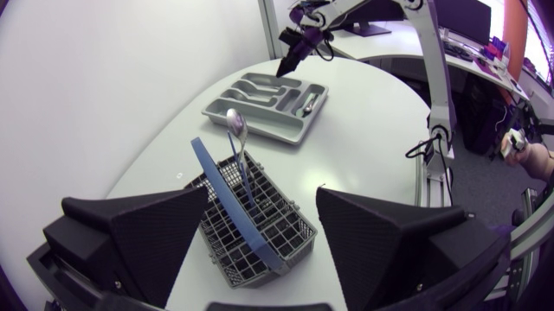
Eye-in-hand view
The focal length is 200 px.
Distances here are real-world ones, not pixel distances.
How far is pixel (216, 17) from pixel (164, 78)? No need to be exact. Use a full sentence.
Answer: The direct distance between pixel (216, 17) and pixel (164, 78) works out to 426 mm.
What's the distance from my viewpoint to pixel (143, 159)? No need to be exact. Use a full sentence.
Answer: Pixel (143, 159) sits 621 mm from the camera.
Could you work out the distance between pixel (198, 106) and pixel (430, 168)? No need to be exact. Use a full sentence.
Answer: Pixel (430, 168) lies at a distance from pixel (198, 106) of about 831 mm.
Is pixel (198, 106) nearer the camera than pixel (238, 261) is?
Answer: No.
